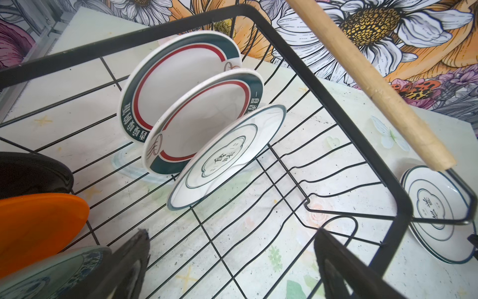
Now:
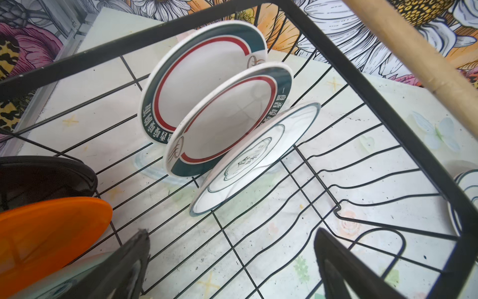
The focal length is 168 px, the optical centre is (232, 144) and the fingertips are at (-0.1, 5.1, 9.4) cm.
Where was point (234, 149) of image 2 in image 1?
[209, 144]
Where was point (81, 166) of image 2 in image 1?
[57, 163]
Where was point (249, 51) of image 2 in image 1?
[225, 58]
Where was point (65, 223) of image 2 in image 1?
[38, 220]
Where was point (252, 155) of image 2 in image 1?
[228, 153]
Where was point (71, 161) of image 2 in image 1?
[46, 158]
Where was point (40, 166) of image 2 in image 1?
[12, 164]
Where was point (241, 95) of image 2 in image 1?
[217, 97]
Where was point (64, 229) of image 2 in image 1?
[38, 227]
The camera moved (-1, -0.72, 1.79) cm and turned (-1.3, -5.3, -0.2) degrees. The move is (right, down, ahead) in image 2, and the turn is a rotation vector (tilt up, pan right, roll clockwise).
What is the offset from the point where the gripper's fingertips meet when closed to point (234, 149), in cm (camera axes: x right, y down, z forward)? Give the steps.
Match in image 1: (209, 144)
Lens distortion: small
With the camera's turn undone = (209, 144) rotated by (1.3, 5.3, 0.2) degrees = (225, 140)
Parallax in x = 225 - 234 = -9 px, too small to triangulate
Estimated depth ≈ 15.1 cm
Right of the camera = (x - centre x) * depth / focal length = (234 - 232) * 15.1 / 168 = 0.2 cm
Down from the camera = (y - centre y) * depth / focal length = (149 - 144) * 15.1 / 168 = 0.4 cm
From the fingertips = (right, down, depth) - fingertips = (0.2, 0.4, 15.1) - (-0.1, 5.1, 9.4) = (0.3, -4.7, 5.7) cm
Between the fingers? no
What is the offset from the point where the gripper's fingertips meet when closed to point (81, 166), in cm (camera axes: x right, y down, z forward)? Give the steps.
Match in image 1: (57, 163)
Lens distortion: small
With the camera's turn undone = (57, 163) rotated by (1.3, 5.3, 0.2) degrees = (87, 157)
Parallax in y = 157 - 166 = -9 px, too small to triangulate
Estimated depth ≈ 18.6 cm
Right of the camera = (x - centre x) * depth / focal length = (81 - 232) * 18.6 / 168 = -16.7 cm
Down from the camera = (y - centre y) * depth / focal length = (166 - 144) * 18.6 / 168 = 2.4 cm
From the fingertips = (right, down, depth) - fingertips = (-16.7, 2.4, 18.6) - (-0.1, 5.1, 9.4) = (-16.6, -2.7, 9.2) cm
Between the fingers? no
